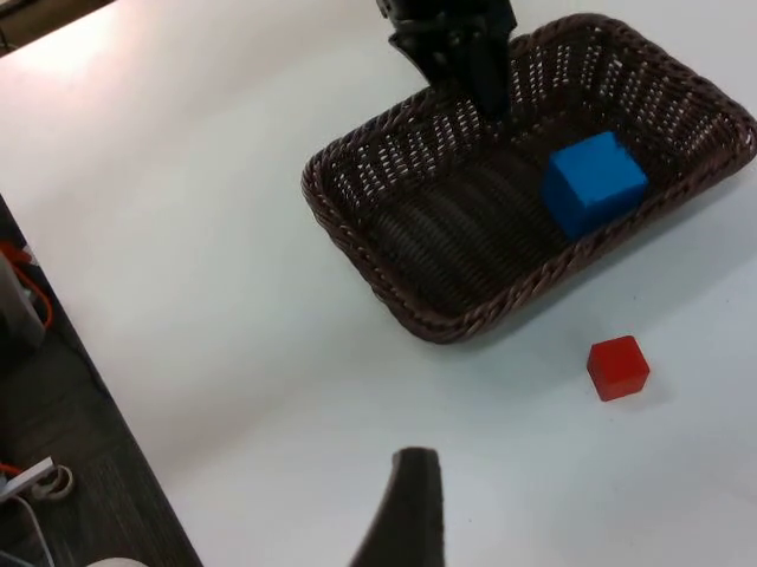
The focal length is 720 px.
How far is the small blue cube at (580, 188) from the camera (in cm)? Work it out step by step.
True size ~ 6.8 cm
Edge pixels: (547, 206), (633, 161)
Size in the image = sqrt((633 - 547)**2 + (206 - 161)**2) = 97 px
Distance from the camera = focal length * true size / size in the image = 720 * 6.8 / 97 = 50.5 cm
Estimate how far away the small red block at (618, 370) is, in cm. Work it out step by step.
True size ~ 3.8 cm
Edge pixels: (610, 341), (626, 395)
Size in the image = sqrt((626 - 610)**2 + (395 - 341)**2) = 56 px
Distance from the camera = focal length * true size / size in the image = 720 * 3.8 / 56 = 48.9 cm
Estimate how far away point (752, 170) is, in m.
0.567
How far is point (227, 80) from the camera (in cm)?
68.4
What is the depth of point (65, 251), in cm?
59.3
